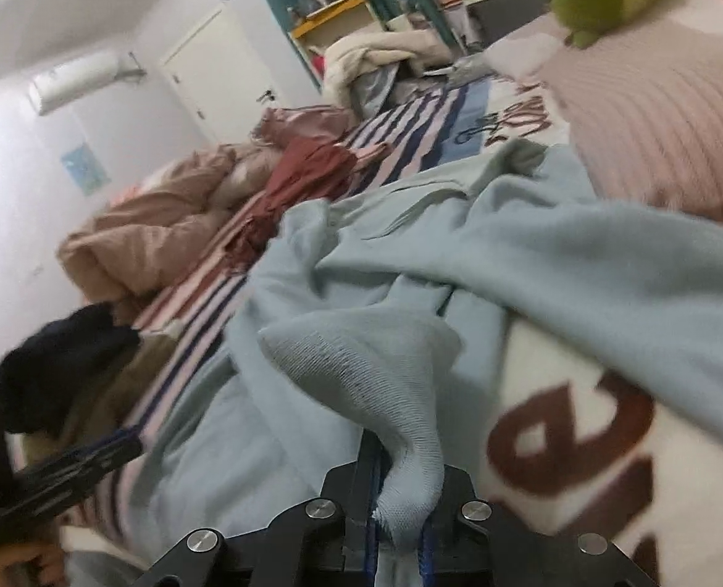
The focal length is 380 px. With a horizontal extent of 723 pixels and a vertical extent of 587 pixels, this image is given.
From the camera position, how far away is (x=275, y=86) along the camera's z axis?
118.22 inches

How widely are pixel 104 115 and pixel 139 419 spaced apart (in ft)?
10.795

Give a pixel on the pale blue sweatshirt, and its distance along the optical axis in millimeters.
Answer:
(615, 266), 154 millimeters

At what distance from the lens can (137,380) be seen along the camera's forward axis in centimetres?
42.2

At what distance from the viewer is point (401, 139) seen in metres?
0.782

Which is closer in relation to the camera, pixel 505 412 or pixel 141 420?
pixel 505 412

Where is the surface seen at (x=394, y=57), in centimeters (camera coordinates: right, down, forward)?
(14.0, -120.5, 165.9)

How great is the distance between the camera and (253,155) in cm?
122.1

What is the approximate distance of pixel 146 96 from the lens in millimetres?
2847

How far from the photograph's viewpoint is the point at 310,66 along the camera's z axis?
271.6 centimetres

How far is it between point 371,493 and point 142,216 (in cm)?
101.3

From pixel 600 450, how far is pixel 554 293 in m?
0.082

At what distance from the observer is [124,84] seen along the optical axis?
103.82 inches

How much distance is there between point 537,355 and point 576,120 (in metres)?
0.262

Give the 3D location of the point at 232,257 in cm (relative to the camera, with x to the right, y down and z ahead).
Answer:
(-22.3, -6.6, 63.1)

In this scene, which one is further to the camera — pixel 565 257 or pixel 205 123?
pixel 205 123

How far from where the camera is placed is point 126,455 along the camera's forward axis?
0.236 m

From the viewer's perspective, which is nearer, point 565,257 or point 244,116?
point 565,257
